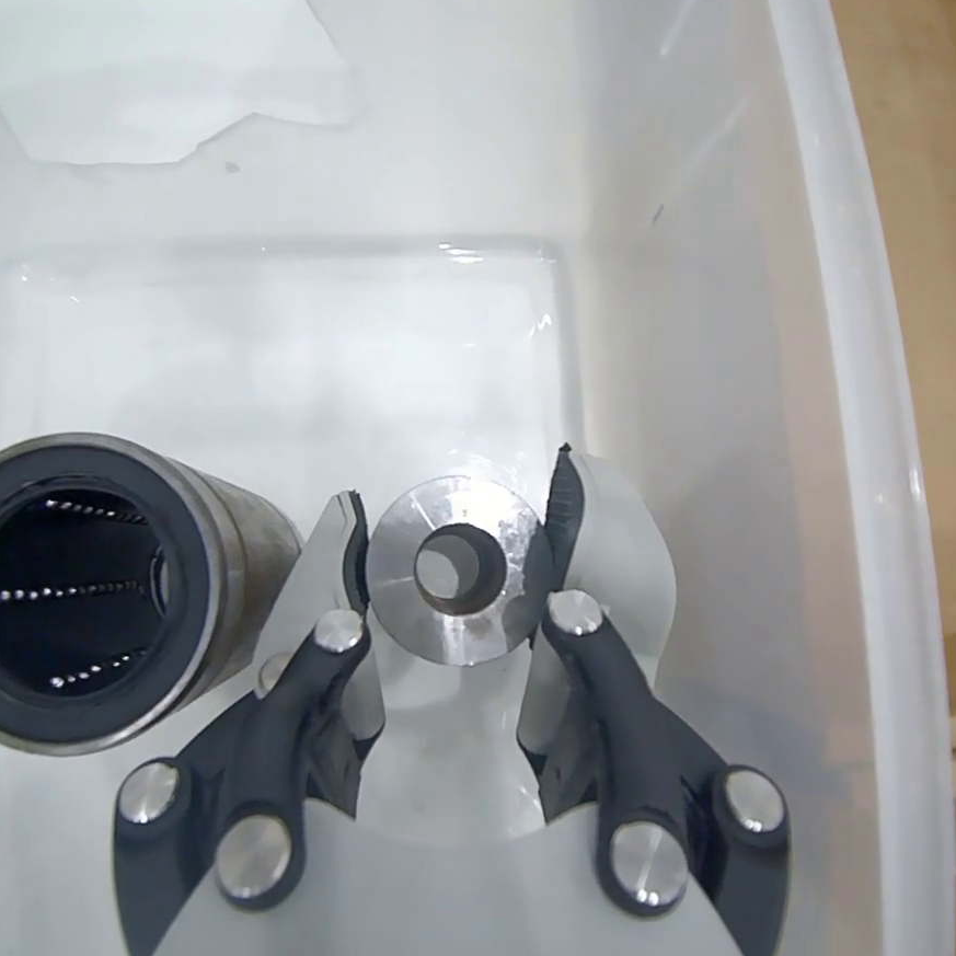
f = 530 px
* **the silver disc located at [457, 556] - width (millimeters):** 37
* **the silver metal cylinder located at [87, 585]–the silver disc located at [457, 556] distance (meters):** 0.081
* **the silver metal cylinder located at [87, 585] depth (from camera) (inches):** 4.5
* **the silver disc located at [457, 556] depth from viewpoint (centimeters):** 11.2
